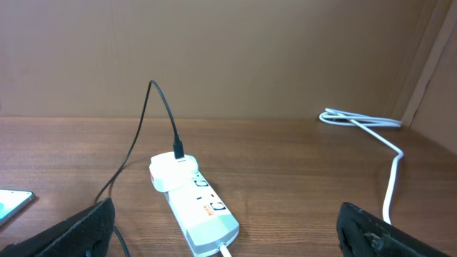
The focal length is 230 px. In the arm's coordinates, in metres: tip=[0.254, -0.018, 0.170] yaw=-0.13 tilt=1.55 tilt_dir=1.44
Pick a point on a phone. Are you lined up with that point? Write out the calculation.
Phone: at (15, 198)
Spot straight below the gripper: below the picture
Offset right in the picture: about -0.305 m
Offset up in the picture: about 0.186 m
Picture right, in the arm's axes = (cos(yaw), sin(yaw)) = (cos(-0.13), sin(-0.13)) = (0.992, -0.130)
Picture up, in the arm's axes = (-sin(yaw), cos(yaw)) = (0.130, 0.992)
Move = offset right * picture right + offset up * picture up = -0.305 * (0.992, -0.130) + 0.186 * (0.130, 0.992) = (-0.278, 0.224) m
New position = tip + move = (0.254, -0.018) + (-0.278, 0.224) = (-0.024, 0.206) m
Distance to move = sqrt((-0.278)^2 + 0.224^2) = 0.357 m
Lined up (within 0.02 m)? 0.357 >= 0.02, so no
